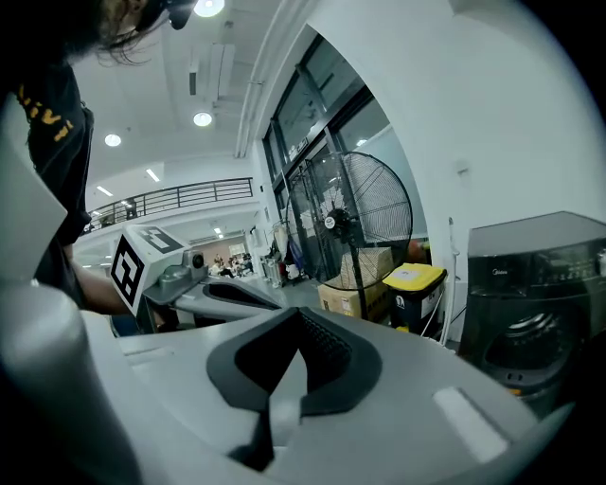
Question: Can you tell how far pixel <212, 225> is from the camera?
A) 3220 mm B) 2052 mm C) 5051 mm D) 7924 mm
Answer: C)

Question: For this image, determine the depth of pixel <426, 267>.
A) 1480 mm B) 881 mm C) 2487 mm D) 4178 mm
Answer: B)

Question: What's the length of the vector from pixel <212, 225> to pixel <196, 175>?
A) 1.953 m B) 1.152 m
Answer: A)

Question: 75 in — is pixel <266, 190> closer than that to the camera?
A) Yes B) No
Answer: B)

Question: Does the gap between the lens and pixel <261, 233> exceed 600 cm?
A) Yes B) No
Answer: B)

